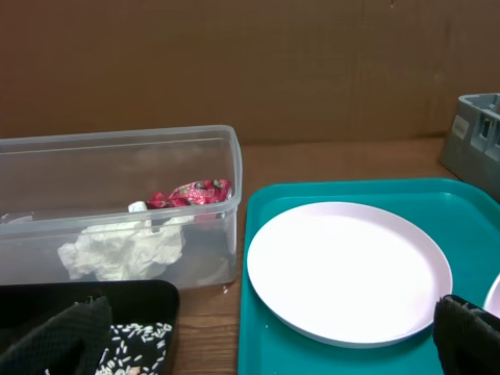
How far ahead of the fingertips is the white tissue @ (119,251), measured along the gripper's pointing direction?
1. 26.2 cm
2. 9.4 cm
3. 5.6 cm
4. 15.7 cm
4
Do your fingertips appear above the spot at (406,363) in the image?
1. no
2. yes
2
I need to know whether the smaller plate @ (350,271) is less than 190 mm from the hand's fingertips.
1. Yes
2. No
2
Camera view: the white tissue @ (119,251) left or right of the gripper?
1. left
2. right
1
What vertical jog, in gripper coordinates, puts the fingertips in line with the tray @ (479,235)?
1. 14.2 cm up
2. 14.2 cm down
2
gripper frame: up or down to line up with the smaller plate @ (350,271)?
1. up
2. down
2
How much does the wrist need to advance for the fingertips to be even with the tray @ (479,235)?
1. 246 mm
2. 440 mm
1
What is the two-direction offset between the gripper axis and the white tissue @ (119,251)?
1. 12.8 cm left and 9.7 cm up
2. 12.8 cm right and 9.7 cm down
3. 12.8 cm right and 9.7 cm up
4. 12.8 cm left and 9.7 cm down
4
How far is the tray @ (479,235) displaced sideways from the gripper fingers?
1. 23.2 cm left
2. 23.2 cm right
2
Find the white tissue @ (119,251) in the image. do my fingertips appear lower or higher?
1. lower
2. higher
1
